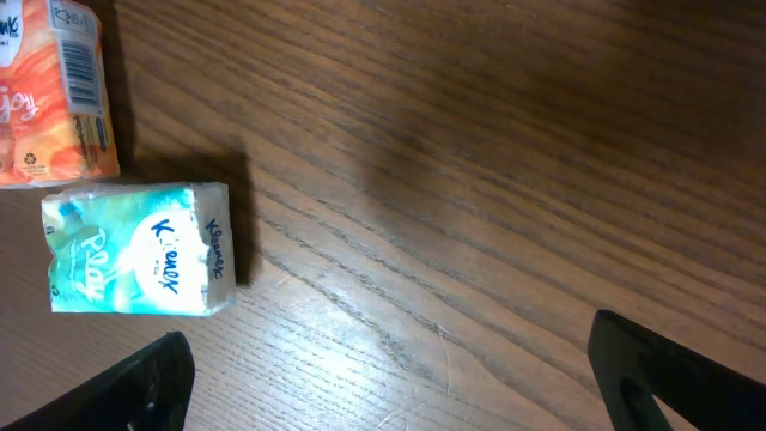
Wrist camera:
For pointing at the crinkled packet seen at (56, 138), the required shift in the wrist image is up.
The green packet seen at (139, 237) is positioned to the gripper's left.
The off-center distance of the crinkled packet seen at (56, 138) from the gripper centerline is 5.1 in to the left.
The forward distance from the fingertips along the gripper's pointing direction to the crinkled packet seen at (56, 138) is 3.1 in.
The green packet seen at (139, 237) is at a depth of 5.8 in.
